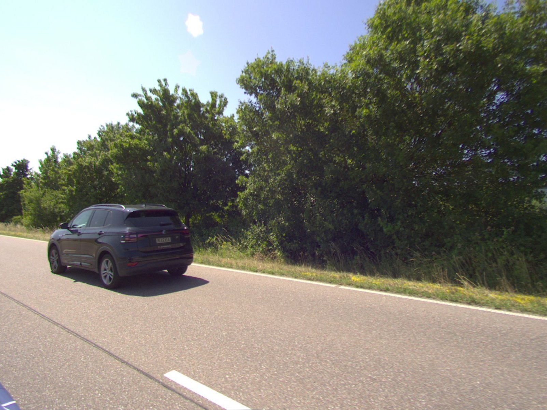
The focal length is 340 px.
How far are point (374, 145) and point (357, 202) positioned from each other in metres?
2.81

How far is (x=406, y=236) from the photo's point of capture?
361 inches

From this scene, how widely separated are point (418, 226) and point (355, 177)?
1.93 metres

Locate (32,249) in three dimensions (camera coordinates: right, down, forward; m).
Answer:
(-9.56, 1.71, 12.97)

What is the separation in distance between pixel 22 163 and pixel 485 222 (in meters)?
43.1

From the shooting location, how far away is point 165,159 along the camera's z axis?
14.7 m

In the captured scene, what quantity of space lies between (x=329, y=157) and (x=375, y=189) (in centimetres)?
154

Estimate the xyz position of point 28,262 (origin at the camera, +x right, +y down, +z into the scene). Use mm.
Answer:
(-7071, 1617, 9418)

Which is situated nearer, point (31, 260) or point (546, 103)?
point (546, 103)

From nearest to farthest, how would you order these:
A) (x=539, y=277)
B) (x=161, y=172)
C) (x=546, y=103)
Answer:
(x=539, y=277) → (x=546, y=103) → (x=161, y=172)

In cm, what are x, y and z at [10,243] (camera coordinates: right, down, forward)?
(-1270, 179, 1569)

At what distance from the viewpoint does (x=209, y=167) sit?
48.3 feet

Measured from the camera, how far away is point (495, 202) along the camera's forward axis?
8.25m

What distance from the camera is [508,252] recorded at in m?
7.80

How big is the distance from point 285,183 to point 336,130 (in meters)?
3.02

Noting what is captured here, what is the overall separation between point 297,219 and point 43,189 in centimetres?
2733

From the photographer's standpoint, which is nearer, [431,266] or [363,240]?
[431,266]

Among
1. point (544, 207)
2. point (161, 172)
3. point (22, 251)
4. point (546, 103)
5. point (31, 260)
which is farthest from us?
point (161, 172)

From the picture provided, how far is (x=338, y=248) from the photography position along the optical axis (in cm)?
986

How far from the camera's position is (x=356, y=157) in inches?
425

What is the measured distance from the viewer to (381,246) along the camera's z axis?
390 inches

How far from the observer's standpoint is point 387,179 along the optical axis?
9.96 meters

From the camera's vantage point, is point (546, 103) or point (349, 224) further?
point (349, 224)
